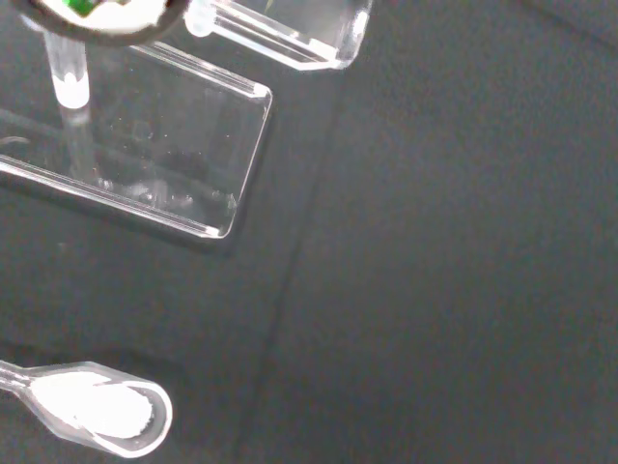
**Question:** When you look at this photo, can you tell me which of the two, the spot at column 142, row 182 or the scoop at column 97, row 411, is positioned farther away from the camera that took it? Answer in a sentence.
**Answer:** In terms of distance to the camera, between the spot at column 142, row 182 and the scoop at column 97, row 411 the larger belongs to the spot at column 142, row 182.

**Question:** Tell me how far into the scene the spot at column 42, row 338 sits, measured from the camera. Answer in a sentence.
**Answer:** In this image, the depth of the spot at column 42, row 338 is roughly 28.7 cm.

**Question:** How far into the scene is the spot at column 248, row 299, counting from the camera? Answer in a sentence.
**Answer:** The range from the camera to the spot at column 248, row 299 is 32.3 cm.

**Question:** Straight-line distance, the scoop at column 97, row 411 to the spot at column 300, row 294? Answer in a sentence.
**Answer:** The 3D distance between the scoop at column 97, row 411 and the spot at column 300, row 294 comes to 12.0 cm.

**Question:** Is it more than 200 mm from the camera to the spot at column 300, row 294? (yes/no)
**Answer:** Yes

